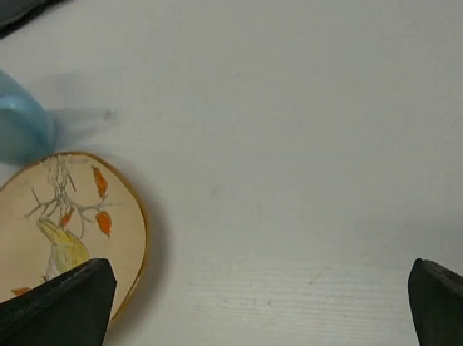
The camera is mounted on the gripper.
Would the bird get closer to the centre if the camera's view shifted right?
No.
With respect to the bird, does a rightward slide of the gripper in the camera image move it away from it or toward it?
Away from it.
